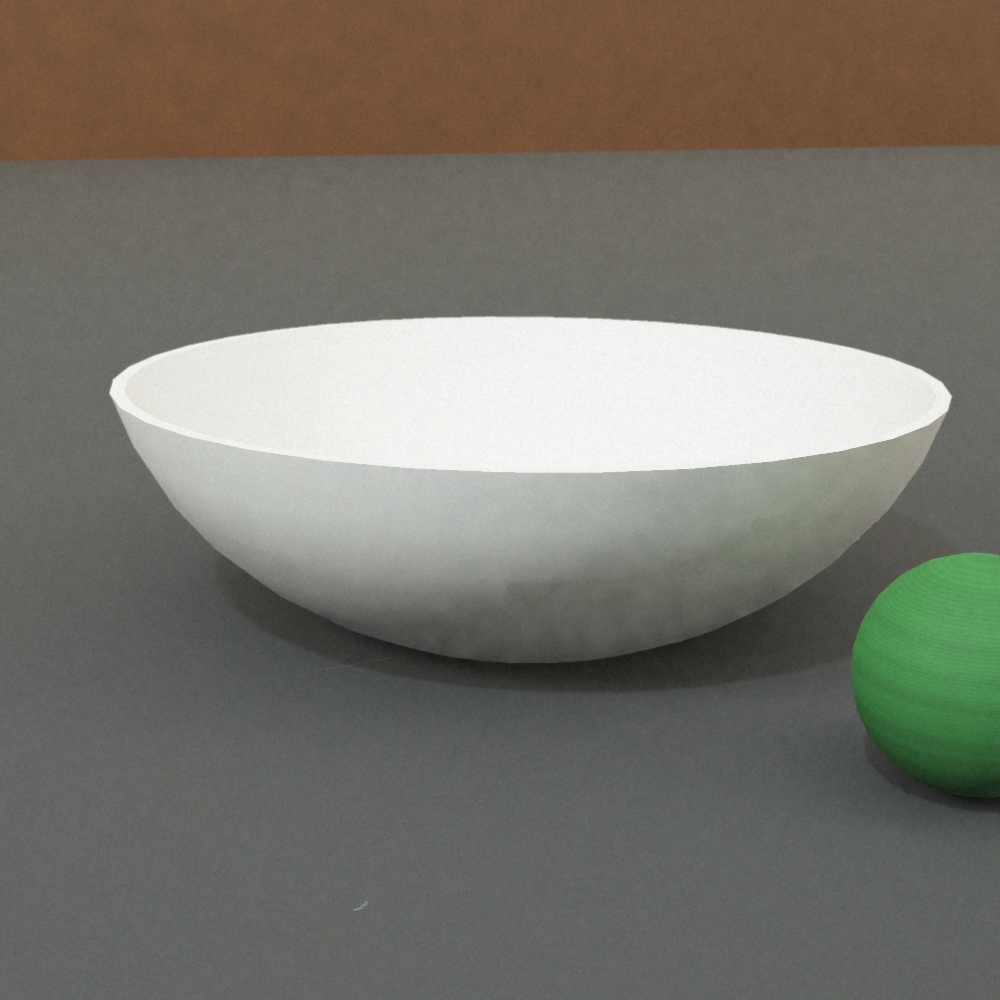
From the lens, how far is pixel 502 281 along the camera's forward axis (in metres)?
0.966

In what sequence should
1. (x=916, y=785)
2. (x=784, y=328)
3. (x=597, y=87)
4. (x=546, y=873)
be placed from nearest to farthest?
(x=546, y=873) < (x=916, y=785) < (x=784, y=328) < (x=597, y=87)

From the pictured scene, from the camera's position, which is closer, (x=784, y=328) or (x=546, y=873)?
(x=546, y=873)

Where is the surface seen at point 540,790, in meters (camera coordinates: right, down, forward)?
(0.007, 0.050, 0.258)

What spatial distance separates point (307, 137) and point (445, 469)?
2755 mm

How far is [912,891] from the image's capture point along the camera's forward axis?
8.90 inches

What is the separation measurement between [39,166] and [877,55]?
213.5cm

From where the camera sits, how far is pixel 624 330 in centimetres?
42.2

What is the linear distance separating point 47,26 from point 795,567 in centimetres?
258.2

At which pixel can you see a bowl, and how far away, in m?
(529, 527), 0.259 m

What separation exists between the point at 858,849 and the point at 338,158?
268.7 centimetres

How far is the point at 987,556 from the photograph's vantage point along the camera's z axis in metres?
0.251

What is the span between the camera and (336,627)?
33.6cm

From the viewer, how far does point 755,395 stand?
39.9 centimetres

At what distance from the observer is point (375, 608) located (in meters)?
0.286

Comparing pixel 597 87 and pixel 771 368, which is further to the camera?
pixel 597 87

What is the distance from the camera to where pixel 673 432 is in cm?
40.9

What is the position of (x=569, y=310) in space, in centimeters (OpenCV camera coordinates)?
(3.9, -10.5, 83.7)
